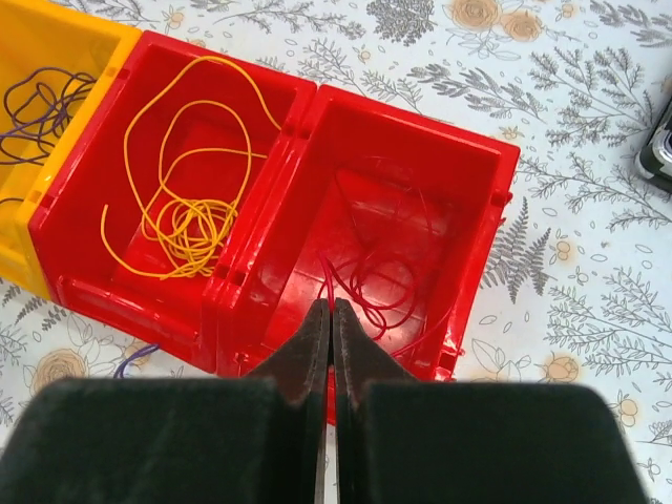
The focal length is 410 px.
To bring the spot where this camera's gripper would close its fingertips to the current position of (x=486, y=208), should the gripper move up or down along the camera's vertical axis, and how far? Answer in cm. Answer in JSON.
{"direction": "up", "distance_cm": 4.4}

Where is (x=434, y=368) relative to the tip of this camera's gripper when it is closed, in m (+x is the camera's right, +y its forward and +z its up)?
(0.048, 0.049, -0.034)

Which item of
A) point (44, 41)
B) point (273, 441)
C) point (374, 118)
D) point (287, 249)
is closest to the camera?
point (273, 441)

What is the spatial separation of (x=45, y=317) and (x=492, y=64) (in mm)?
391

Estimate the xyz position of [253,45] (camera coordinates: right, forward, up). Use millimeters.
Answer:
(-70, 344, 177)

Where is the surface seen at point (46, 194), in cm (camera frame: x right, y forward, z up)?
(-16.5, 23.2, 3.5)

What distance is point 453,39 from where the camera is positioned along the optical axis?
33.5 cm

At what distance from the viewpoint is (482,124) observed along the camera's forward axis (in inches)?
12.36

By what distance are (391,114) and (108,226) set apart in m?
0.199

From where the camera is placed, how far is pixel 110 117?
0.246 meters

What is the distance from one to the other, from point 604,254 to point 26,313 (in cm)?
41.4

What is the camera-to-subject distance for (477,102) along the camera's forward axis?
1.047ft

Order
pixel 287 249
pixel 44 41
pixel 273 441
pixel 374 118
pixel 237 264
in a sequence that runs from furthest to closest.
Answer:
pixel 44 41 → pixel 287 249 → pixel 374 118 → pixel 237 264 → pixel 273 441

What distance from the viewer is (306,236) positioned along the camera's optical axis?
0.962 feet

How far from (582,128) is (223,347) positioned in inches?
11.80

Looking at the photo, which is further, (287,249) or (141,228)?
(141,228)

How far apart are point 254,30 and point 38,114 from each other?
184 millimetres

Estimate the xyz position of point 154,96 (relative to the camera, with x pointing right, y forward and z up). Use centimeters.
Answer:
(-12.0, 27.1, 10.6)

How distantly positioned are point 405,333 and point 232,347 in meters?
0.115

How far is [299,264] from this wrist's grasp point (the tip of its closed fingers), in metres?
0.146

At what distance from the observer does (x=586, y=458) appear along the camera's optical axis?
0.098 feet

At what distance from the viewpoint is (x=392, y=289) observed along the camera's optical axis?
28.6cm

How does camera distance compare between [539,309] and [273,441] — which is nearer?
[273,441]

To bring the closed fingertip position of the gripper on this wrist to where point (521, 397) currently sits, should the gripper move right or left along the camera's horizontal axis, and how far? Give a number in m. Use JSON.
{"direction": "right", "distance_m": 0.016}

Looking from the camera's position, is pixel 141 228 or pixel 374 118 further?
pixel 141 228

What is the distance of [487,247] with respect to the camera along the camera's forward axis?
21.2 cm

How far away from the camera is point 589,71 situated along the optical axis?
320 millimetres
